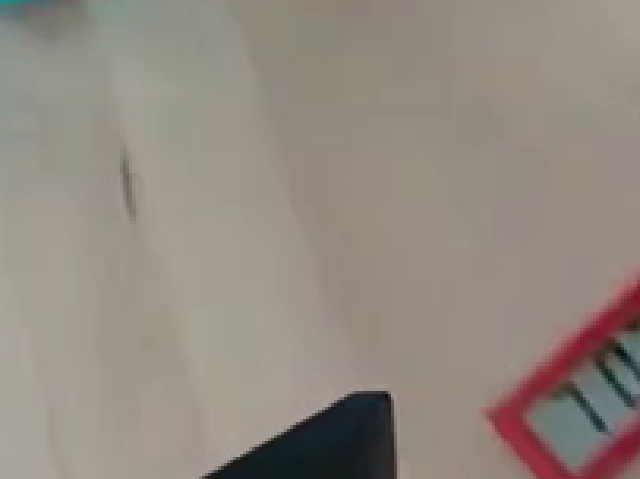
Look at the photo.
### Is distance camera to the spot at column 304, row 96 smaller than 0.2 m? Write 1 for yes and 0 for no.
0

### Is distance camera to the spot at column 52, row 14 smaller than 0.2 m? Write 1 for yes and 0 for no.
0

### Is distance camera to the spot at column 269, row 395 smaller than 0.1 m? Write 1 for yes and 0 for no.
0

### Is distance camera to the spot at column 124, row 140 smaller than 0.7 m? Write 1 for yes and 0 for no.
1

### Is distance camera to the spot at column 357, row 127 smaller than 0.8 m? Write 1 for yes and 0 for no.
1

